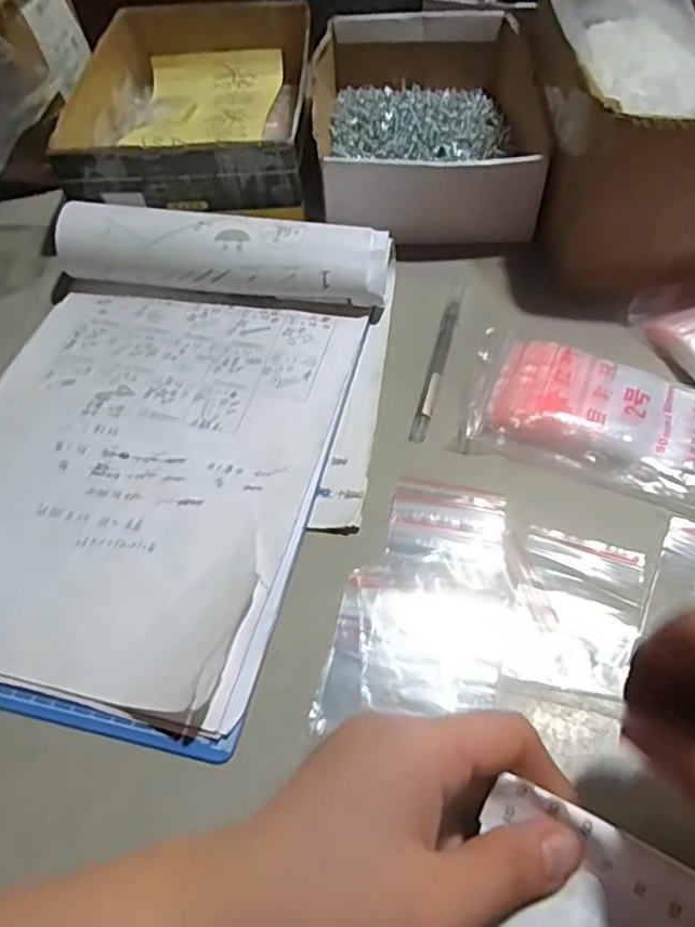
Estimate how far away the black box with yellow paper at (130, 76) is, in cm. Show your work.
Edges: (59, 115), (307, 115)
True span ≈ 20.7 cm
Span in the image = 307 - 59 = 248 px
Focal length ≈ 660 px
Depth = focal length · true span / span in the image = 660 · 20.7 / 248 = 55.1 cm
